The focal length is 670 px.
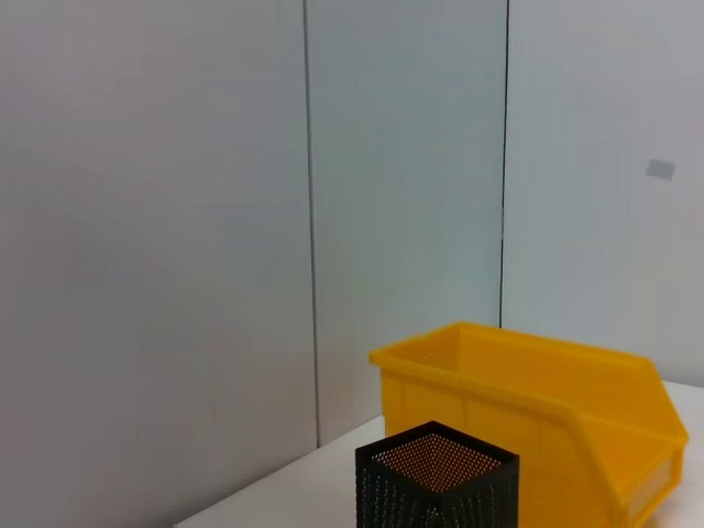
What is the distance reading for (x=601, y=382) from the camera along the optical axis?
578 mm

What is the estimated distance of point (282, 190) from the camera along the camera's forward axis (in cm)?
60.9

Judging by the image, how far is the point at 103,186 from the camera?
477mm

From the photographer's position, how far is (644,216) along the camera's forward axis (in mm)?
852

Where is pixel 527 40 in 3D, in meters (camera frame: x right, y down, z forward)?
(0.244, -0.303, 0.902)

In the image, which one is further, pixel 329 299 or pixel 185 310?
pixel 329 299

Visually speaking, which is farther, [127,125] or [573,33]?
[573,33]

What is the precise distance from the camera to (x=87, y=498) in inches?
19.46

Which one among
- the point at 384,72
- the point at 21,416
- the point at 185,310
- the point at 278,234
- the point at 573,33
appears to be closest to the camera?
the point at 21,416

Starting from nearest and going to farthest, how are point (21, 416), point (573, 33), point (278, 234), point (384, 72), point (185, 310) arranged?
point (21, 416)
point (185, 310)
point (278, 234)
point (384, 72)
point (573, 33)

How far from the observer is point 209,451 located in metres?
0.574

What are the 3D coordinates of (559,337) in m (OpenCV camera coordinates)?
(0.298, 0.098, 0.936)

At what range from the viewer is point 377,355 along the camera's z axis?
1.878 ft

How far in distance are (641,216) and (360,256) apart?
391 mm

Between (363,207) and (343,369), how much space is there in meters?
0.171

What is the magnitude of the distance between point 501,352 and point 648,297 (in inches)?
13.17

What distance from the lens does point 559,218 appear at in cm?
90.9

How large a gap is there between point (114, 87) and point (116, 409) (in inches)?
9.25

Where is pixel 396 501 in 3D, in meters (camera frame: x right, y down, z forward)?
(0.030, 0.137, 0.393)

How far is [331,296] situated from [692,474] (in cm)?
36.9

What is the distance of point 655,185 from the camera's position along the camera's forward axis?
839mm

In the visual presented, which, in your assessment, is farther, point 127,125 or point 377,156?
point 377,156

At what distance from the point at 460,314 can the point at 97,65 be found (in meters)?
0.562
